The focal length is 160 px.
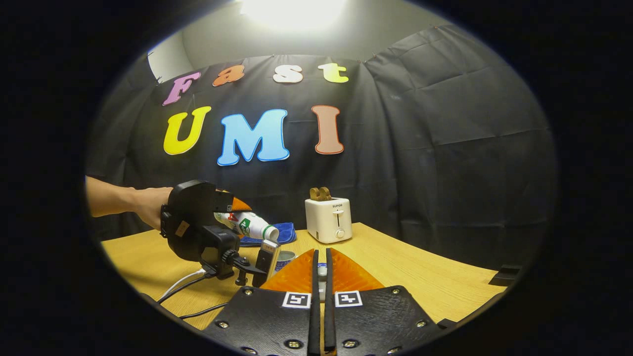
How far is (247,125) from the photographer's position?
0.715 m

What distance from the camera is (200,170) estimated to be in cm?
63.3

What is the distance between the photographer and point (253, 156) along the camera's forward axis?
0.706 metres

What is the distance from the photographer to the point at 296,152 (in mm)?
748

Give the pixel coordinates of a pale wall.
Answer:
[222, 34]

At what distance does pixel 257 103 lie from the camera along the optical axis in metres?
0.752

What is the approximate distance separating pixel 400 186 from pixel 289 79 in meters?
0.990

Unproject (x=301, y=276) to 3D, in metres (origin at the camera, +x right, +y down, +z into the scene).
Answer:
(-0.010, 0.065, 0.079)

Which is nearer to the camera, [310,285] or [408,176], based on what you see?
[310,285]

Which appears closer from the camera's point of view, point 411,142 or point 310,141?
point 411,142

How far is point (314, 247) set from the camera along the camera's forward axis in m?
0.466

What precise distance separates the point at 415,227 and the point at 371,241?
24.9 centimetres

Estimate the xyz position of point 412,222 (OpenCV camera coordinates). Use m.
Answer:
(0.404, 0.198, 0.565)

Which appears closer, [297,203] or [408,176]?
[408,176]

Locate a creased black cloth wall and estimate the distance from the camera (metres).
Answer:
(445,148), 0.441 metres

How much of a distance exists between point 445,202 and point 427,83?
60.4cm

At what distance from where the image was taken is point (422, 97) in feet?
1.667

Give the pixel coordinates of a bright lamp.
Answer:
(291, 9)

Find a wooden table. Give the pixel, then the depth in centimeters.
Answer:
[395,266], 27.1 centimeters

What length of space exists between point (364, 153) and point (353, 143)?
0.292ft

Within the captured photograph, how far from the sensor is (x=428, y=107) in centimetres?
49.0
